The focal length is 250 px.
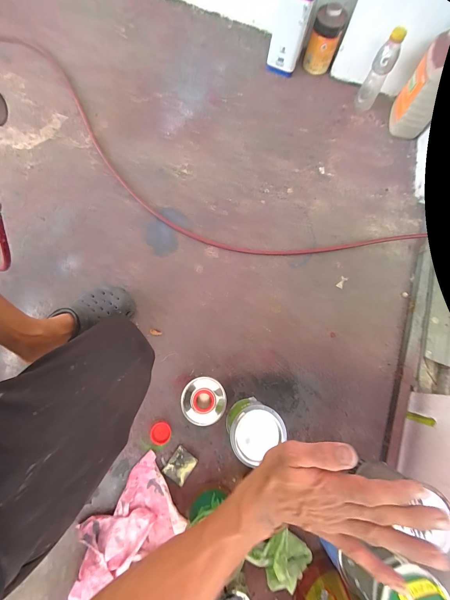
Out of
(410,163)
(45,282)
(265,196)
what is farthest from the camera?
(410,163)

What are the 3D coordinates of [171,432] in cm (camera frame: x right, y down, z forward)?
(-12.7, 31.3, 60.3)

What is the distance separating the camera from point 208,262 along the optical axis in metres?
0.717

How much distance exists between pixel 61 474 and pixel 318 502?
0.314 meters

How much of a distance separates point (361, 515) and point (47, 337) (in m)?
0.593

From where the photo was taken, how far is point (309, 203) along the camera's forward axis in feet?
2.706

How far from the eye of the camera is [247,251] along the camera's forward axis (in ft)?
2.446

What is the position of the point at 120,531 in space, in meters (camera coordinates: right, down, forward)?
(-0.212, 0.470, 0.516)

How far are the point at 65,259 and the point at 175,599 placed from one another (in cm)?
70.8

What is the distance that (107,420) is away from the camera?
36.6 centimetres

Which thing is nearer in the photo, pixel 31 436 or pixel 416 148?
pixel 31 436

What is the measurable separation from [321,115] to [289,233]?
0.541 meters

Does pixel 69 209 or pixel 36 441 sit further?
pixel 69 209

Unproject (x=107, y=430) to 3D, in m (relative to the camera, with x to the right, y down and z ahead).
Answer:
(-0.169, 0.189, 0.367)

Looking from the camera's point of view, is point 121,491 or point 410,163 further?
point 410,163

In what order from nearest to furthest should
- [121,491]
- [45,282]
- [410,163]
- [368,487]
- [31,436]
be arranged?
[368,487], [31,436], [121,491], [45,282], [410,163]

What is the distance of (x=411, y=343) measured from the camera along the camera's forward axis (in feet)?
2.248

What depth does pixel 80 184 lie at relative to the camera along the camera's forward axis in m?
0.763

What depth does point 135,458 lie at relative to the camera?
0.582 meters

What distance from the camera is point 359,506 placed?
0.842 feet

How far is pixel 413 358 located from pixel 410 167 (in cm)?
70.0

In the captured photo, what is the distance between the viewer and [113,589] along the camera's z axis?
248mm

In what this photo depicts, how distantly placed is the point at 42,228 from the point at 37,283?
0.568ft
